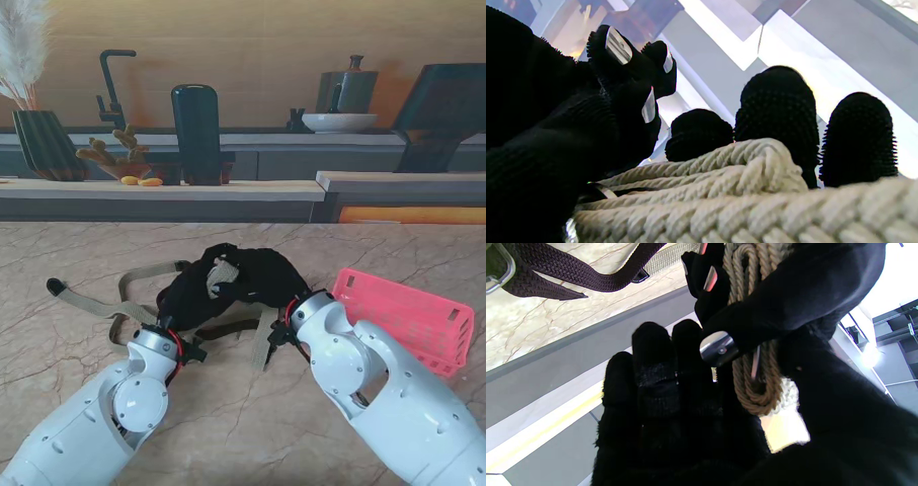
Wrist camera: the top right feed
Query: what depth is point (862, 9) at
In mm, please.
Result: 400 mm
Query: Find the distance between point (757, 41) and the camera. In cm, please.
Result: 46.0 cm
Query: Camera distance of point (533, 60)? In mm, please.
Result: 146 mm
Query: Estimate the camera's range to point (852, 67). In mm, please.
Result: 387 mm
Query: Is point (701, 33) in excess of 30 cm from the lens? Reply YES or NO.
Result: YES
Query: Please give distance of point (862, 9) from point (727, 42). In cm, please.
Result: 19.3 cm
